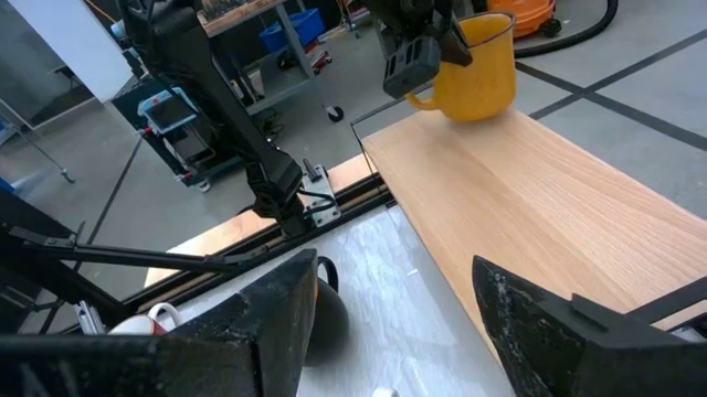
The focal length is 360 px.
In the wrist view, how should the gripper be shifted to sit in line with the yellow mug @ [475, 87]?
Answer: Right 13.4 centimetres; up 3.2 centimetres
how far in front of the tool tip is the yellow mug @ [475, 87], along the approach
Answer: 35.6 centimetres
